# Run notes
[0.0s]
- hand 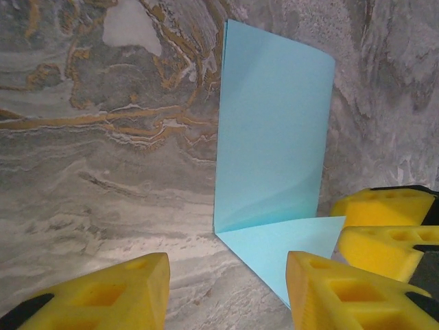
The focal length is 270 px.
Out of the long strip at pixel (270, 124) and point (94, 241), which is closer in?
Point (94, 241).
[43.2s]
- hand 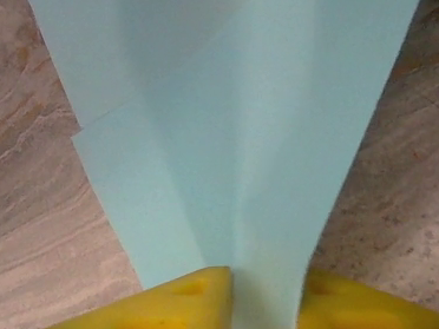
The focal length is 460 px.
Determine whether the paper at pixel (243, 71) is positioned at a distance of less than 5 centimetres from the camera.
No.
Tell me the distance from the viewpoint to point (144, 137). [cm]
10.4 centimetres.
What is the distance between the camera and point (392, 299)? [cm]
7.6 centimetres.
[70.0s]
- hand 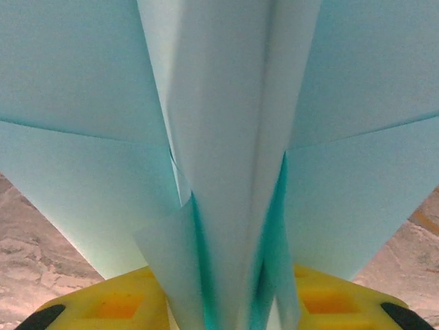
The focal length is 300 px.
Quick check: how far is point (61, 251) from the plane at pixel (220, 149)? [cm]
6.0 centimetres.
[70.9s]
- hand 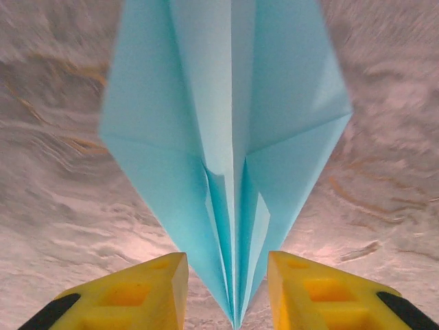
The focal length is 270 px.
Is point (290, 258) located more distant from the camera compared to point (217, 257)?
No.
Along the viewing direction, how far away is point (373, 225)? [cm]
15.6 centimetres.
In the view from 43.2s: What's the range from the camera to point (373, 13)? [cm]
9.2 centimetres.
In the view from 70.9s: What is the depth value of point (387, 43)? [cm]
14.1 centimetres.
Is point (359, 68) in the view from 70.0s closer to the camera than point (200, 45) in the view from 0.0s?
Yes.
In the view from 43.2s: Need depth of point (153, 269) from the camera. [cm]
10.6 centimetres.
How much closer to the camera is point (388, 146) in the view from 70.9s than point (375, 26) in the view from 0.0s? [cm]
7.3 centimetres.
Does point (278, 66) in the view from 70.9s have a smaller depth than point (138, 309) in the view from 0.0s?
No.
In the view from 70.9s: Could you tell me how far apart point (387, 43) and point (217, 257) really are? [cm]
14.4 centimetres.
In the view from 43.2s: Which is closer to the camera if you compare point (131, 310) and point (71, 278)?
Point (131, 310).
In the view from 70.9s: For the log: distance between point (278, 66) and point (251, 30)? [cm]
2.2 centimetres.
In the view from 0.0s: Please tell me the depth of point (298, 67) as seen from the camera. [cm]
16.0 centimetres.
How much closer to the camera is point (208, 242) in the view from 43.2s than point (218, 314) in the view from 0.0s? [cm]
4.9 centimetres.
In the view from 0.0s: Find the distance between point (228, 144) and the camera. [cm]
13.4 centimetres.
